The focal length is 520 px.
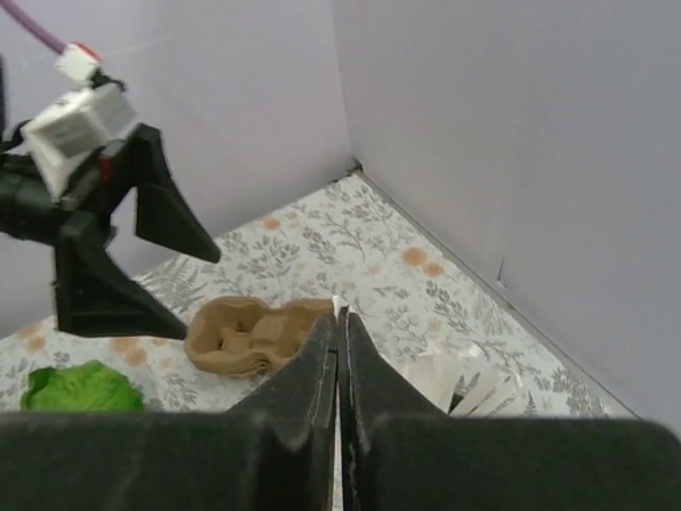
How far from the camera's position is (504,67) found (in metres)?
0.568

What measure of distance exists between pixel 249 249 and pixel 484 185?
39.7cm

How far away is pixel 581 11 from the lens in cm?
45.8

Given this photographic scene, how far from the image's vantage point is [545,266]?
653 mm

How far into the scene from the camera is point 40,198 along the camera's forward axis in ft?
1.147

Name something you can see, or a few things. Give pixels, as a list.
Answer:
- thin white stick [338,306]

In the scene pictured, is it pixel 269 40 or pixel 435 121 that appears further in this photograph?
pixel 269 40

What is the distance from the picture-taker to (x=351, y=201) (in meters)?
0.929

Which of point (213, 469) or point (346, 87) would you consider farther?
point (346, 87)

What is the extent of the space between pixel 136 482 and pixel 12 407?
0.831 m

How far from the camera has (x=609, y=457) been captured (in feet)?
0.106

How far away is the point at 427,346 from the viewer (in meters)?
0.701

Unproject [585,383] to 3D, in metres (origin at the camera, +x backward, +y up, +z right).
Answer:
(-0.637, -0.158, 0.302)

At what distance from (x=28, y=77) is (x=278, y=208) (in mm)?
440

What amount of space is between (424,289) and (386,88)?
0.312 metres

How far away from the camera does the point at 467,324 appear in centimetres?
71.8

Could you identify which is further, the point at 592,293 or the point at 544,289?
the point at 544,289

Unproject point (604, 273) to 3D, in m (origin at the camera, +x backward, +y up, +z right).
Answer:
(-0.571, -0.020, 0.291)
